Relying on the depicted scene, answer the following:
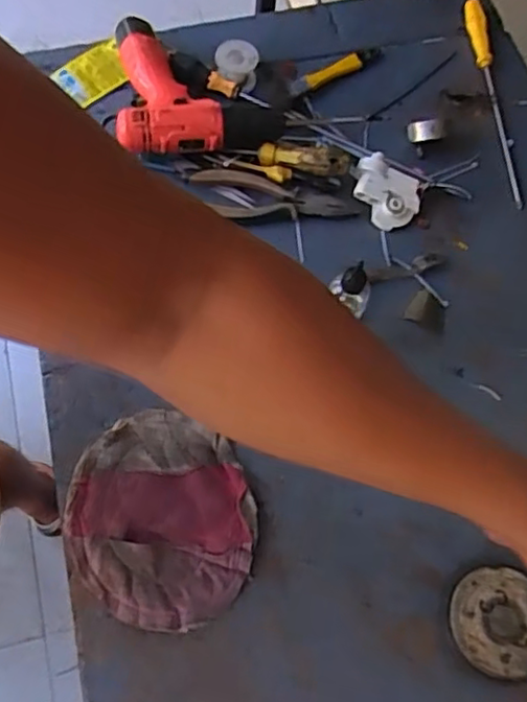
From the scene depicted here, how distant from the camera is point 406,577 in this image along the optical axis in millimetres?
624

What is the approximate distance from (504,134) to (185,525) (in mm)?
588

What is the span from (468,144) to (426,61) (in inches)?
5.32

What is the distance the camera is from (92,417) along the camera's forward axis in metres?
0.662

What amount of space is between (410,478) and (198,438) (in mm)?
318

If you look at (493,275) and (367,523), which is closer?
(367,523)

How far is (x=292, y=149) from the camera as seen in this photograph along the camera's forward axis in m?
0.738

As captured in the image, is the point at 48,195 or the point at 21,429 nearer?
the point at 48,195

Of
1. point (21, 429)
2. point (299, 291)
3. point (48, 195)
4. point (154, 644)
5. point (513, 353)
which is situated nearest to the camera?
point (48, 195)

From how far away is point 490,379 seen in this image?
28.41 inches

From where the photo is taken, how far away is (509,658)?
1.936 feet

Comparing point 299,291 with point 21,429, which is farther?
point 21,429

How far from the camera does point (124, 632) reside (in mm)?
595

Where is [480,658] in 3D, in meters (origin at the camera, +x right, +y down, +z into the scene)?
(0.182, 0.260, 0.589)

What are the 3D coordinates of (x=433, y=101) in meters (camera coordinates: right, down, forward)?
(0.202, -0.300, 0.795)

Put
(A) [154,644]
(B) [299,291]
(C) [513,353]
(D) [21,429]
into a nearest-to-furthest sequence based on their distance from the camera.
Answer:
(B) [299,291] < (A) [154,644] < (C) [513,353] < (D) [21,429]

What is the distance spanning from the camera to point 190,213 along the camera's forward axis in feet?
0.938

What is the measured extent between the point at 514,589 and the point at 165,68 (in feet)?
2.137

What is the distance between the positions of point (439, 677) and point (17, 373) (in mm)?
1057

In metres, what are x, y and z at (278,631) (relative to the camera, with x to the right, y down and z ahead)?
(0.012, 0.250, 0.608)

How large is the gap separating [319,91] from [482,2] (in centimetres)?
26.8

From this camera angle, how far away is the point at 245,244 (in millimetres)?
301

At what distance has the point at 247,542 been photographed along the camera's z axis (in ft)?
2.015
